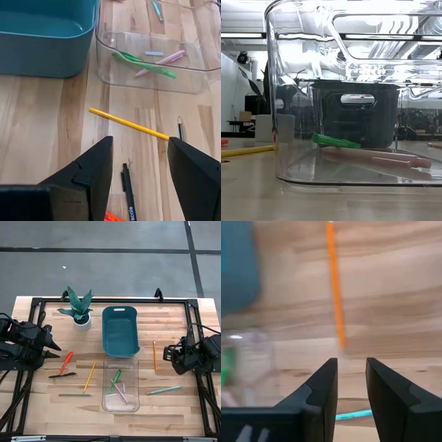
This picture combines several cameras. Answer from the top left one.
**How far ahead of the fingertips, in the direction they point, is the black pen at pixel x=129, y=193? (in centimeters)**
Approximately 14.7 centimeters.

